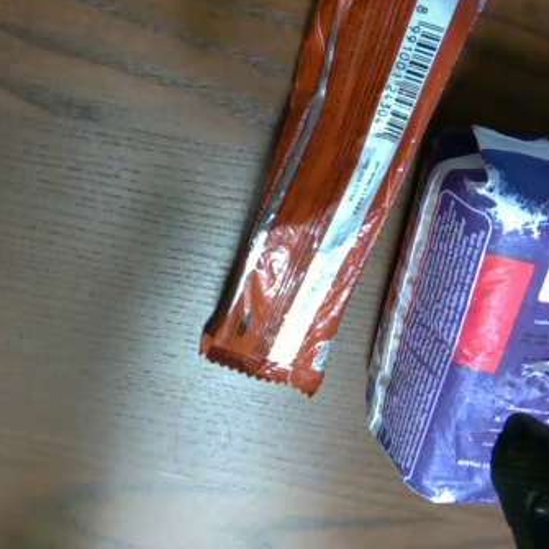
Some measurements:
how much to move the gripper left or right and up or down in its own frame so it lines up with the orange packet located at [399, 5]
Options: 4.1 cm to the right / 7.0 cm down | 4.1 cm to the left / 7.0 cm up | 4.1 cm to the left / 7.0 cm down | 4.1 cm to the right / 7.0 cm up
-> 4.1 cm to the right / 7.0 cm up
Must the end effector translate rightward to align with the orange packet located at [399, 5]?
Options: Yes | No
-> Yes
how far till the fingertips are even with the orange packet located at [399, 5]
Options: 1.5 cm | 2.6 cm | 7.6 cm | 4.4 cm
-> 7.6 cm
